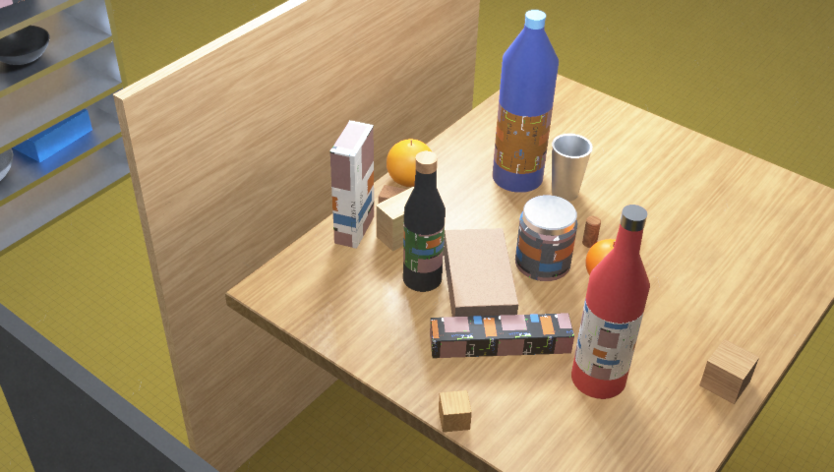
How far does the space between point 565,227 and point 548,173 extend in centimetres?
28.6

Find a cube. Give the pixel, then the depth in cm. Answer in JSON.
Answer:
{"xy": [454, 411], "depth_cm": 128.5}

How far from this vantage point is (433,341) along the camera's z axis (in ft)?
4.517

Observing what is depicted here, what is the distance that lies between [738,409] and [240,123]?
85.8cm

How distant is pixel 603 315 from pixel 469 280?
0.254m

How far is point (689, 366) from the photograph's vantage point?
1400 millimetres

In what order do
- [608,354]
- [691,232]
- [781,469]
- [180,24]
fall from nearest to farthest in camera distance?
1. [608,354]
2. [691,232]
3. [781,469]
4. [180,24]

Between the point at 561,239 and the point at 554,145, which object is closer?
the point at 561,239

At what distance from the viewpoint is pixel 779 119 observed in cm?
302.2

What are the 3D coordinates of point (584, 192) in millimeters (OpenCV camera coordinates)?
(284, -74, 1685)

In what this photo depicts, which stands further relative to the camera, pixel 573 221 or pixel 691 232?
pixel 691 232

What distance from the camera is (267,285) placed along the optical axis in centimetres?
150.2

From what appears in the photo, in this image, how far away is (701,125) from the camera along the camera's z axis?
2.990 meters

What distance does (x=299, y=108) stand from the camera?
5.524ft

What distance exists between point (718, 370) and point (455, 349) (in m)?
0.356

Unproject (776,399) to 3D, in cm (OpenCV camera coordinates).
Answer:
(79.8, 36.4, 220.9)

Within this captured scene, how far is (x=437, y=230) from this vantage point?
1425 mm

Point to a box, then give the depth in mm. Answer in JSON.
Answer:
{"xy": [479, 272], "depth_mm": 1460}

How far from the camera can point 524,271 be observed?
1.518 meters
